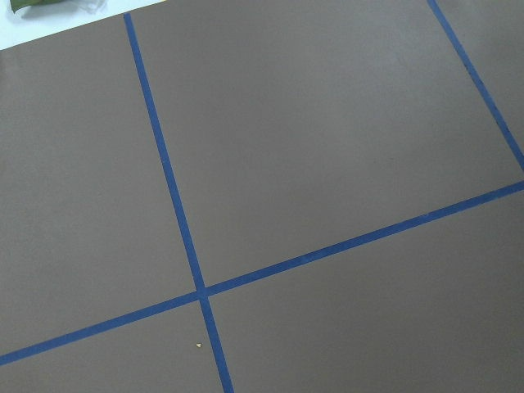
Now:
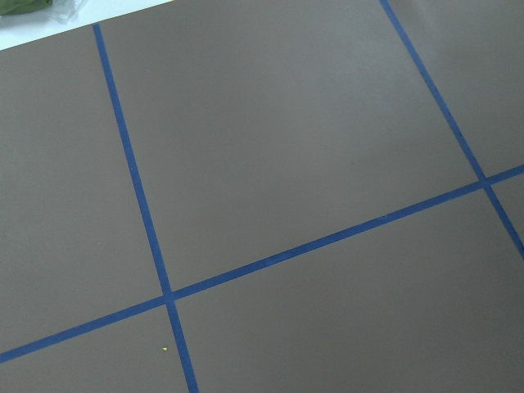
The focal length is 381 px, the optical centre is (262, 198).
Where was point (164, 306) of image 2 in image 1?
[197, 302]
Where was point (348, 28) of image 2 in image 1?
[387, 17]
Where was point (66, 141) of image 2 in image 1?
[98, 132]
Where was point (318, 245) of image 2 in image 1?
[355, 243]
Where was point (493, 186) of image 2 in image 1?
out of view
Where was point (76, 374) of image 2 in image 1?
[109, 368]
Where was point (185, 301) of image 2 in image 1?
[219, 297]
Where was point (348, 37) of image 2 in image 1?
[387, 26]
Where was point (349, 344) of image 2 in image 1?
[388, 346]
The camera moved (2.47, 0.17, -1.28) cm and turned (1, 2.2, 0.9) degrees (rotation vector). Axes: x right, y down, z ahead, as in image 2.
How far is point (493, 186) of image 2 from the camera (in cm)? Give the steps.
Match in image 1: out of view, so can't triangulate
Estimated depth ≈ 46.4 cm
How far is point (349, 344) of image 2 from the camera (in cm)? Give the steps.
Match in image 1: (388, 346)
Lens distortion: small
With the camera's turn undone = (388, 346) rotated by (-1, -2.2, -0.9) degrees = (375, 350)
Disparity in x = 375 - 349 = 26 px
Pixels from centre = 375 - 262 = 113 px
Depth = (focal length * move right - pixels from centre * move ahead) / disparity = (381 * 2.47 - 113 * (-1.28)) / 26 = (941.07 - (-144.64)) / 26 = 1085.71 / 26 = 41.8 cm
